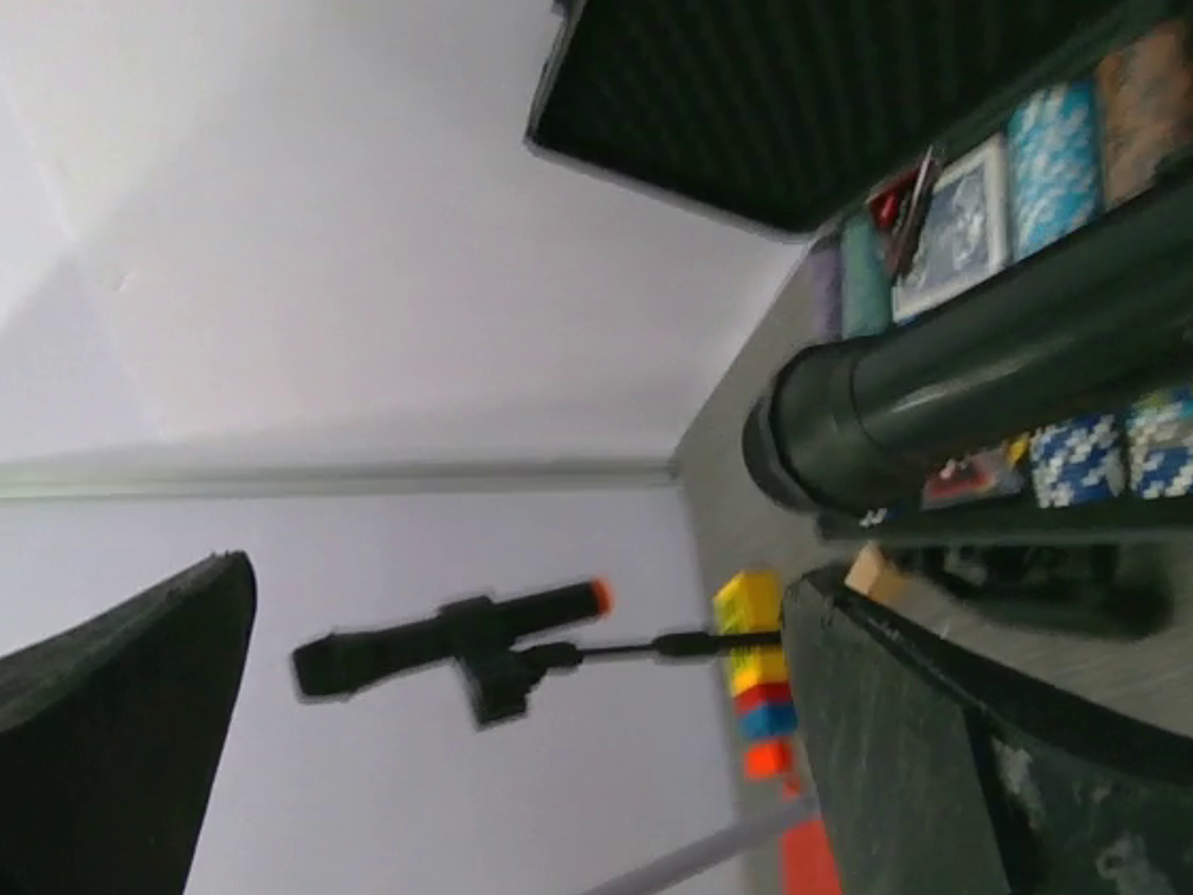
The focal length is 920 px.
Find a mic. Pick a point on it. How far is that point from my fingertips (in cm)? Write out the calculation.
Where the fingertips would meet: pixel (513, 570), depth ≈ 14.9 cm
Mic: pixel (343, 664), depth ≈ 63.3 cm
Forward = object depth - fingertip depth = 63.3 - 14.9 = 48.4 cm
Right of the fingertips ≈ -12.7 cm
Down from the fingertips ≈ 12.0 cm
Straight-line distance = sqrt(forward^2 + right^2 + down^2) = sqrt(48.4^2 + (-12.7)^2 + 12.0^2) = 51.5 cm
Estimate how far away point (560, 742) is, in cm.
102.5
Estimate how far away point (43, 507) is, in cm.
102.4
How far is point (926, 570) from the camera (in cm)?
52.6
